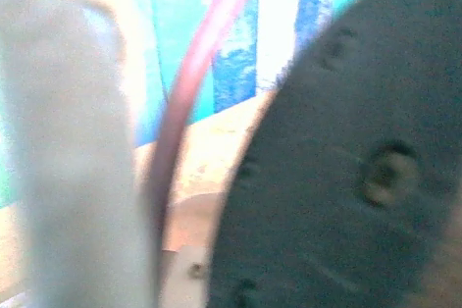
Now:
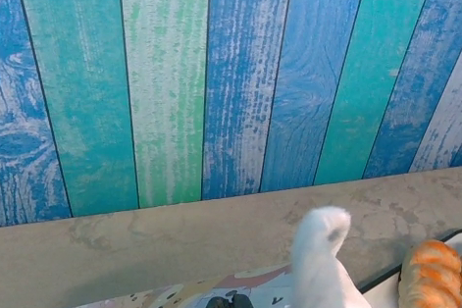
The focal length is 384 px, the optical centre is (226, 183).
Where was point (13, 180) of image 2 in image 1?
out of view
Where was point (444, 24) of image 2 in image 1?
out of view
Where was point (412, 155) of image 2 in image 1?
[253, 79]
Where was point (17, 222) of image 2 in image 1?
out of view
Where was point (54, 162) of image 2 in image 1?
out of view
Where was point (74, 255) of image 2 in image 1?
out of view
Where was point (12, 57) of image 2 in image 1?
out of view
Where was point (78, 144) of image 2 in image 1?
out of view
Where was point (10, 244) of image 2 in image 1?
out of view
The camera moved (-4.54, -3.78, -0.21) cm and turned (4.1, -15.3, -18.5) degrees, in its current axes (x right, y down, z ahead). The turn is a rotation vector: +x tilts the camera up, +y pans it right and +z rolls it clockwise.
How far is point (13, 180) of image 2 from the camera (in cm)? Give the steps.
Match in image 1: out of view, so can't triangulate
Depth by eye: about 48.9 cm
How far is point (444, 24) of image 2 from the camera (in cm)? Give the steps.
Match in image 1: out of view, so can't triangulate
Depth by eye: about 51.8 cm
